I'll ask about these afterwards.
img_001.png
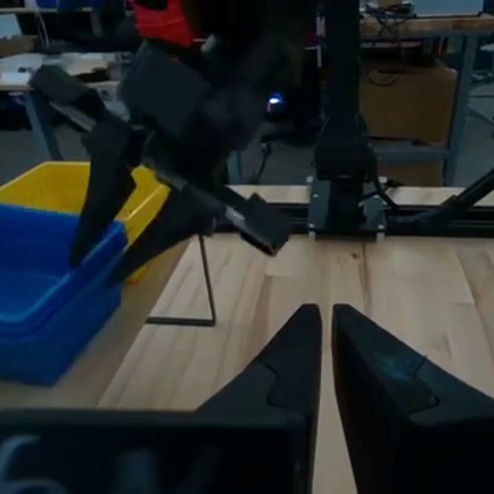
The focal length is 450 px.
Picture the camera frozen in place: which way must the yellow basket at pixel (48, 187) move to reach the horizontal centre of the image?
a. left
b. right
b.
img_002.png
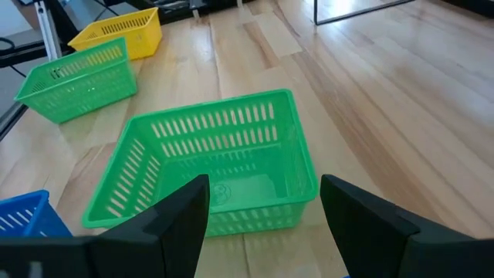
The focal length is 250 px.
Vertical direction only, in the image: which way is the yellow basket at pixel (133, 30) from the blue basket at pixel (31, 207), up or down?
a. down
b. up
b.
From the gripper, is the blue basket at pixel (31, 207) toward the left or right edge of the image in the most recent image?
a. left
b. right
a.
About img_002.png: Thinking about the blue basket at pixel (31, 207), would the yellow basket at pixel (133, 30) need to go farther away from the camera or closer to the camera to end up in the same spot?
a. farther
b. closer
b.
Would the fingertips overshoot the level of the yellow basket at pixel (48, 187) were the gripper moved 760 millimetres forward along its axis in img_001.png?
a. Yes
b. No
a.
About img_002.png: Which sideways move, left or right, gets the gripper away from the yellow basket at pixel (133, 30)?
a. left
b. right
b.
